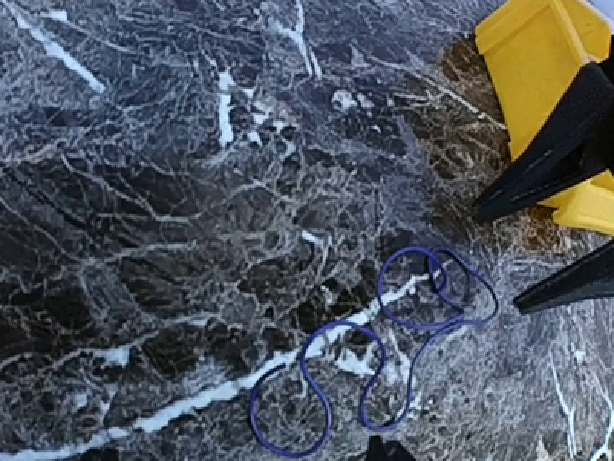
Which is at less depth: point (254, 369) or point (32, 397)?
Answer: Point (32, 397).
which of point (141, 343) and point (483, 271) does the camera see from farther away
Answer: Point (483, 271).
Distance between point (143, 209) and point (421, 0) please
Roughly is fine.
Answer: 27 cm.
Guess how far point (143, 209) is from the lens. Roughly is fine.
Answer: 18 cm.
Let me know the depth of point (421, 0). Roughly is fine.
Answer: 35 cm.
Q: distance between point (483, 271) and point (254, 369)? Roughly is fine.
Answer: 15 cm.
